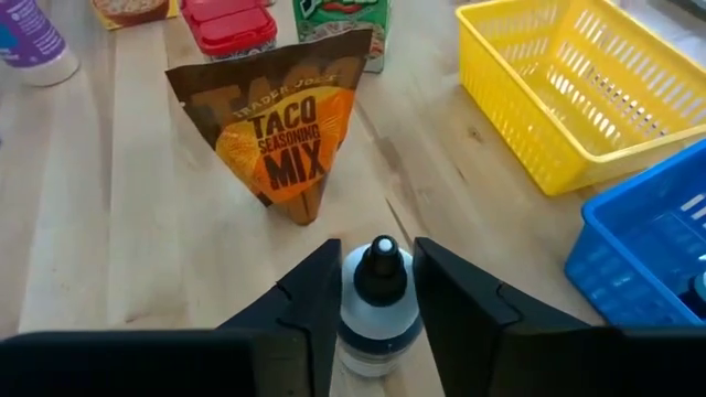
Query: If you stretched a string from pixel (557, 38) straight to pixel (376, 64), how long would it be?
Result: 5.9 in
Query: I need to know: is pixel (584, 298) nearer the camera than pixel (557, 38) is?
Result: Yes
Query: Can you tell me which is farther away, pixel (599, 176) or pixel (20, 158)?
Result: Pixel (20, 158)
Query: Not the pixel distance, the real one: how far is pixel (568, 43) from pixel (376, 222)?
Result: 8.6 in
